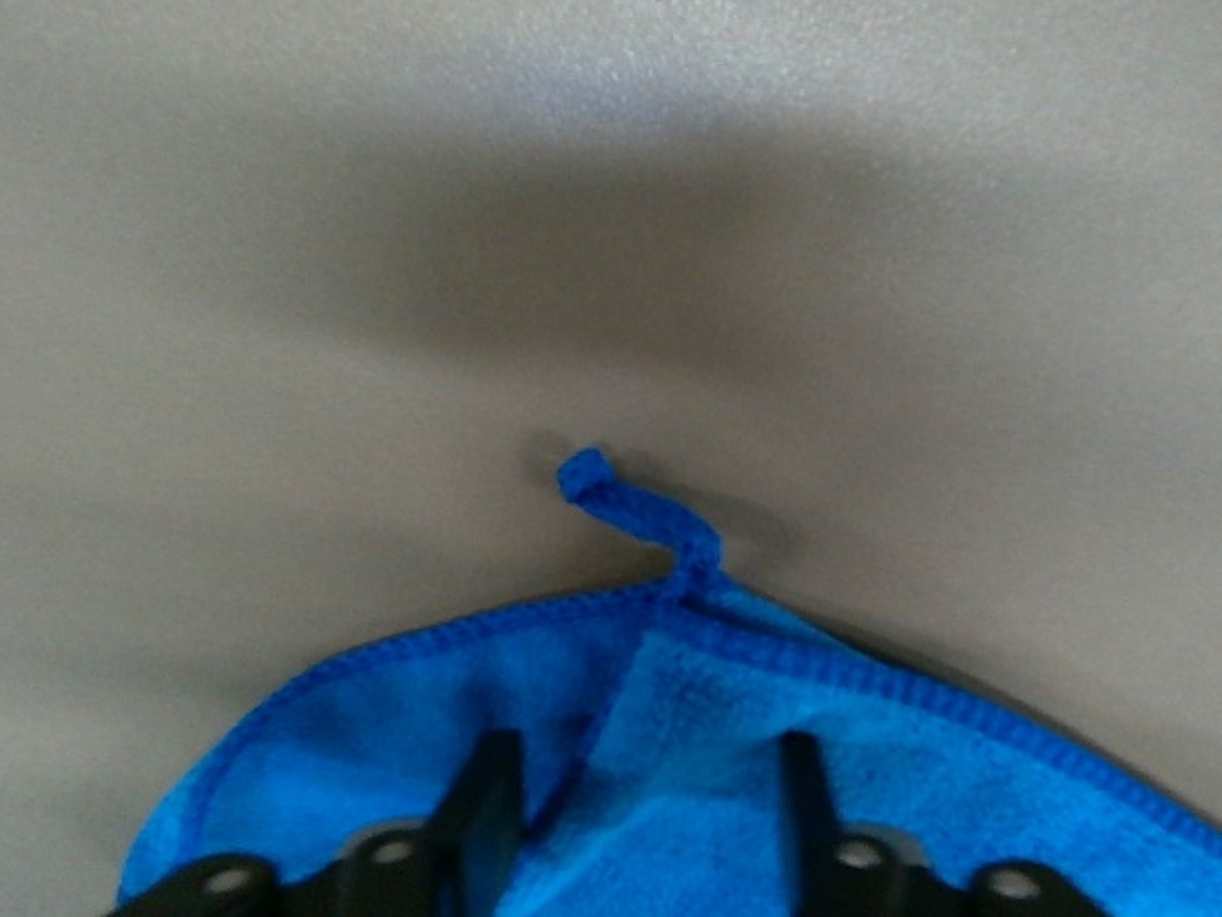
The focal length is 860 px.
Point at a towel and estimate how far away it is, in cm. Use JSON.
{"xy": [654, 692], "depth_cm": 14.4}
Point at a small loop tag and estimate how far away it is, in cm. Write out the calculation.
Pixel: (654, 519)
Edges: (574, 454), (709, 576)
Size in pixels = sqrt((709 - 574)**2 + (576 - 454)**2) = 182 px
Physical size ~ 3.1 cm
Distance from the camera = focal length * physical size / size in pixels = 860 * 3.1 / 182 = 14.6 cm
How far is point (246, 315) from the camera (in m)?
0.14
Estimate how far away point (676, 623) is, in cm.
14.1
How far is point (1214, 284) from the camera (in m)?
0.14
